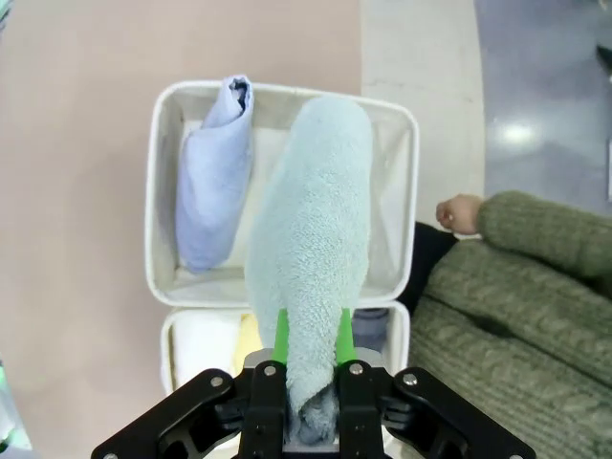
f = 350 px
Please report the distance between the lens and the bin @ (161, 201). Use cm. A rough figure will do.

34 cm

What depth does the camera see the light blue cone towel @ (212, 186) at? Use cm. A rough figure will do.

34 cm

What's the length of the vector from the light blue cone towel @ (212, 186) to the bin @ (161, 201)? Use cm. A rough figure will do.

6 cm

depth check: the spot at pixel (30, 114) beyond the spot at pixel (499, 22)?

no

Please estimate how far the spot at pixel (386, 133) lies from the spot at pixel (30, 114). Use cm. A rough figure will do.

51 cm

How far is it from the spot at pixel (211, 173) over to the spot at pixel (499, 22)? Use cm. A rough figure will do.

210 cm

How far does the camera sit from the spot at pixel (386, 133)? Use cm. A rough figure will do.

41 cm

